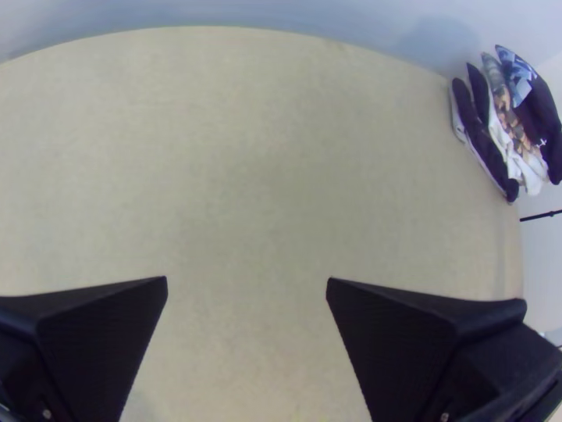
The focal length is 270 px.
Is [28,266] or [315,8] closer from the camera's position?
[28,266]

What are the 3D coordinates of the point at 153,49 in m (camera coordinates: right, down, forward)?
(-0.165, -0.223, 0.288)

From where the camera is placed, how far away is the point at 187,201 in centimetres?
27.2

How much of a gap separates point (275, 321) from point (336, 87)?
13.31 inches

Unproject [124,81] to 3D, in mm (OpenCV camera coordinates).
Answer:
(-190, -166, 268)

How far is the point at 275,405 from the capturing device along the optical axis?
262 millimetres

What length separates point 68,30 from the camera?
304 mm

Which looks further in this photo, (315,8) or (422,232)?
(315,8)

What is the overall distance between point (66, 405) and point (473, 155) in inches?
27.43

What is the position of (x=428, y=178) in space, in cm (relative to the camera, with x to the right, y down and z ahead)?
(25.7, -5.6, 41.4)

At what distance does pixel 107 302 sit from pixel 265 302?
0.24 meters

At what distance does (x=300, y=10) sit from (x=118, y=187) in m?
0.48

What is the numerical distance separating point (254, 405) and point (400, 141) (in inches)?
16.95

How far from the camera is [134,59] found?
27.7cm

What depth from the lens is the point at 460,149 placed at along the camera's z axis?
0.48 meters

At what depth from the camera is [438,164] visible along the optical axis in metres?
0.43

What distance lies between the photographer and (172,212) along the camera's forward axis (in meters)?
0.26

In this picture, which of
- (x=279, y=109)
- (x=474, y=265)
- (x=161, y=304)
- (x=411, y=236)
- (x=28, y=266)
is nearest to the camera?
(x=161, y=304)

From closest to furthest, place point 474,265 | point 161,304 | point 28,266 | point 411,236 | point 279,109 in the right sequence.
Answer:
point 161,304 → point 28,266 → point 279,109 → point 411,236 → point 474,265

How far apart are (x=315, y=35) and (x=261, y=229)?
0.47 m

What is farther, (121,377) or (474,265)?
(474,265)

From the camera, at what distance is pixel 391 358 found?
0.215ft

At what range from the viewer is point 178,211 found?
267 mm
